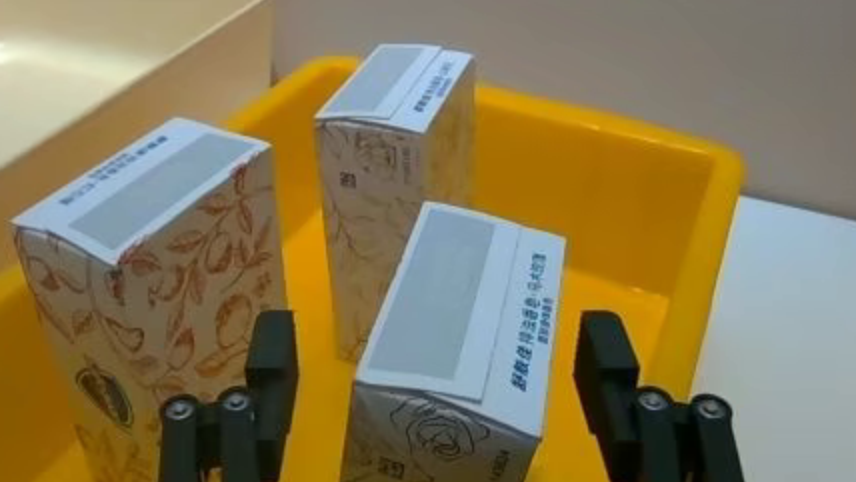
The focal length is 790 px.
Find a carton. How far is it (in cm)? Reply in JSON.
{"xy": [151, 263], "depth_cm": 18.3}
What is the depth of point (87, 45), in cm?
48.9
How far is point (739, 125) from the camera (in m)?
0.380
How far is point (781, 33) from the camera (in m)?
0.352
